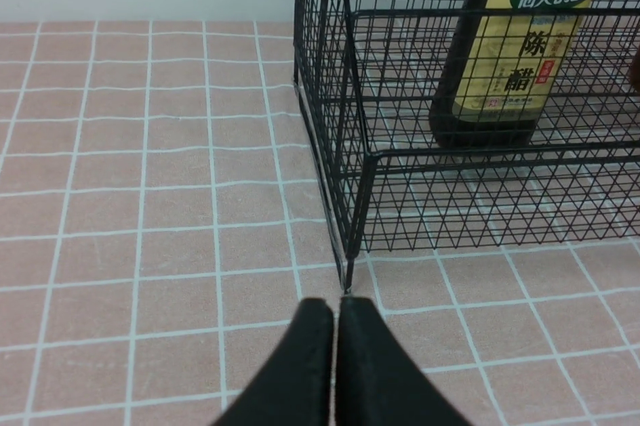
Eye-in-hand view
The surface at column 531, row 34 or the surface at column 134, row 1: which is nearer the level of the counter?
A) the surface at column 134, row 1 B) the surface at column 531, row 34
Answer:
A
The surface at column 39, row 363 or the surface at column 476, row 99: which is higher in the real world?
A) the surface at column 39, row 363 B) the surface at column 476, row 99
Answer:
B
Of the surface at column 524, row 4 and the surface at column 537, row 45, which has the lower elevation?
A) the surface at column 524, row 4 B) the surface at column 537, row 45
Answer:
B
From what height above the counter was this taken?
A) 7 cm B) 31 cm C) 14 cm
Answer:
B
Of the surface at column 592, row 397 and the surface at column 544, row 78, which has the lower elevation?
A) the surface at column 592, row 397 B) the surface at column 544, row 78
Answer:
A
